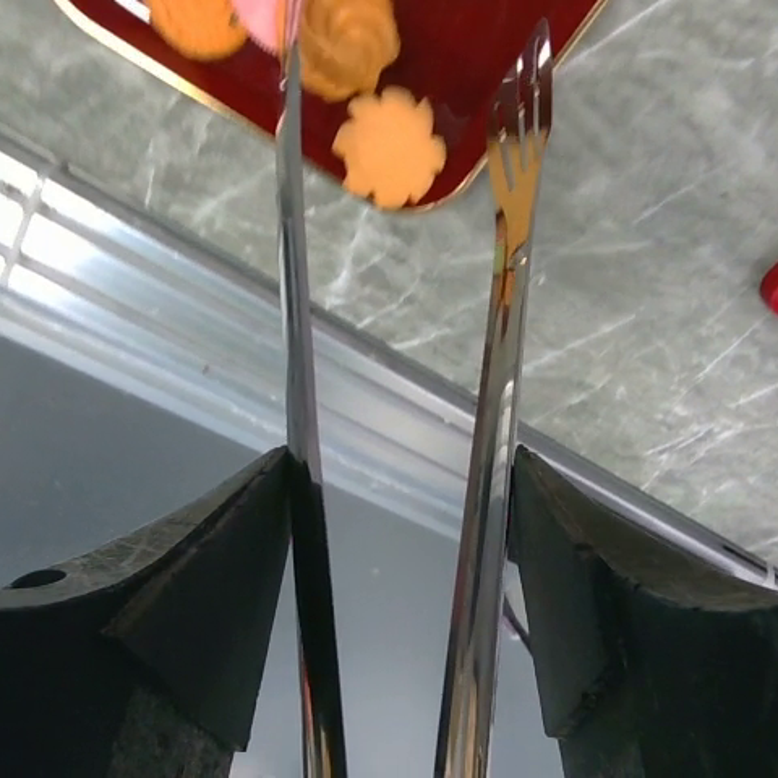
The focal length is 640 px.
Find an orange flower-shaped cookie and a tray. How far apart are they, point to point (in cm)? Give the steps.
Orange flower-shaped cookie: at (388, 146), depth ≈ 24.1 cm
Tray: at (461, 44), depth ≈ 23.5 cm
Difference across the image ≈ 4.5 cm
Depth difference = 24.1 − 23.5 = 0.6 cm
Total distance = √(difference across the image² + depth difference²) = √(4.5² + 0.6²) = 4.5 cm
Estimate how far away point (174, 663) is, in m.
0.08
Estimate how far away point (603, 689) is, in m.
0.07
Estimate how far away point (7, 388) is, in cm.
32.3
